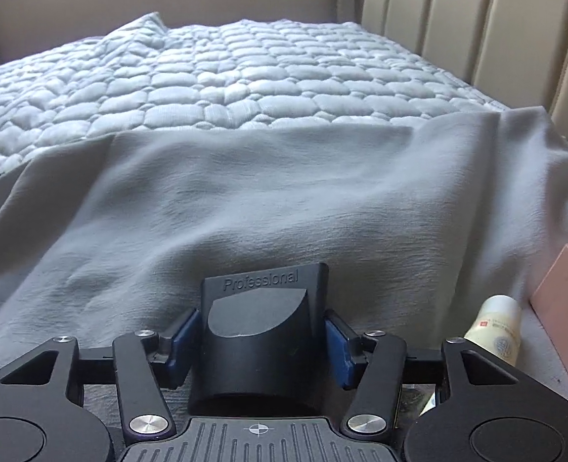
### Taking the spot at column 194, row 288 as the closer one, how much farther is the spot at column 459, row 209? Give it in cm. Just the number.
6.2

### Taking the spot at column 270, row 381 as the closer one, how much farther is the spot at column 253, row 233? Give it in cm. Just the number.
6.9

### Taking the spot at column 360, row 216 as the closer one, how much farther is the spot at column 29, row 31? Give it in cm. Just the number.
114.5

